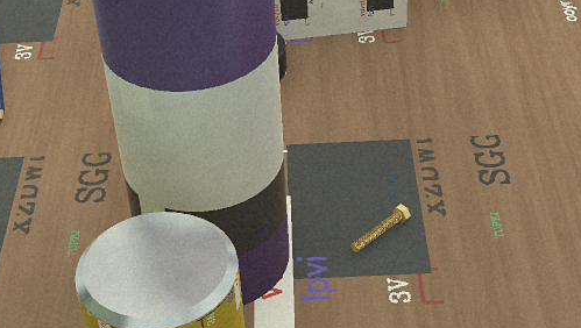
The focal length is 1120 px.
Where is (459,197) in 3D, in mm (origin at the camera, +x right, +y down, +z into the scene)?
(104, 20, 691)

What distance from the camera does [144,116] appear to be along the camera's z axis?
54.4cm

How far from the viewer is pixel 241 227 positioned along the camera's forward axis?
593 mm

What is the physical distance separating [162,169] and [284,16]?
0.914ft

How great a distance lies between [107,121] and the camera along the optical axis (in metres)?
0.763

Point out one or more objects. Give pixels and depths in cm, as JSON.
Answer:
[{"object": "bolt", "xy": [382, 227], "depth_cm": 66.4}, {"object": "can", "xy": [165, 322], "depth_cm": 48.2}]

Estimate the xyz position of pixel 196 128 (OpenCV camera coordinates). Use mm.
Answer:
(-46, -17, 542)

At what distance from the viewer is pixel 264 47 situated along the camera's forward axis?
1.769 ft

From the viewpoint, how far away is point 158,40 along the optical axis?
50.9 centimetres

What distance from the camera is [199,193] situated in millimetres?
570

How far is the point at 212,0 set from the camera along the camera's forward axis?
49.9cm

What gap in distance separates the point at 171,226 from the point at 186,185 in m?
0.047

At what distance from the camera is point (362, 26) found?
0.827 meters
